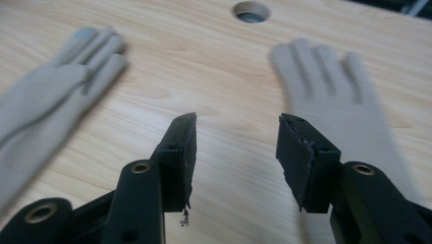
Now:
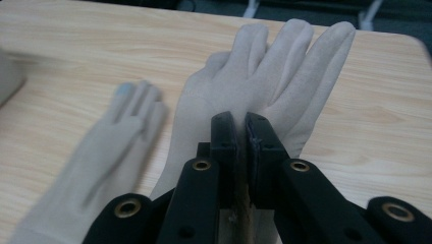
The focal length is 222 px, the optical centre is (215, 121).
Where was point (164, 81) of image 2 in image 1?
[134, 34]
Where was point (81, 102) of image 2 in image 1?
[35, 41]
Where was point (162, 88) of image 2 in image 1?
[129, 41]
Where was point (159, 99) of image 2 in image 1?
[121, 51]
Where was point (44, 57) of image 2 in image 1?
out of view
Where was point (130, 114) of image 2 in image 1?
[80, 62]
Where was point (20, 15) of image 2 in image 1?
out of view
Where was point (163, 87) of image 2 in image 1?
[131, 40]
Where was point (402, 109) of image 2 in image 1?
[415, 113]
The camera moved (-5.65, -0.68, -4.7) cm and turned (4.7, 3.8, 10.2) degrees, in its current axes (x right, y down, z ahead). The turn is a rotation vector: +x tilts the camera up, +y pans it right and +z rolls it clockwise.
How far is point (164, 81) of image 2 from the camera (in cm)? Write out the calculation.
In image 1: (134, 34)
Lens distortion: small
Without the rotation = (134, 34) rotated by (-4.7, -3.8, -10.2) degrees = (107, 69)
Disparity in x = 107 - 164 = -57 px
Pixels from centre = 107 - 215 = -108 px
Depth = (focal length × move right - pixels from centre × move ahead) / disparity = (222 × (-5.65) - (-108) × (-4.7)) / (-57) = (-1254.3 - 507.6) / (-57) = -1761.9 / (-57) = 30.9 cm
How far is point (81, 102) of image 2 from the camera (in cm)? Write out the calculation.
In image 1: (35, 41)
Lens distortion: small
Without the rotation = (35, 41) rotated by (-4.7, -3.8, -10.2) degrees = (3, 92)
Disparity in x = 3 - 81 = -78 px
Pixels from centre = 3 - 215 = -212 px
Depth = (focal length × move right - pixels from centre × move ahead) / disparity = (222 × (-5.65) - (-212) × (-4.7)) / (-78) = (-1254.3 - 996.4) / (-78) = -2250.7 / (-78) = 28.9 cm
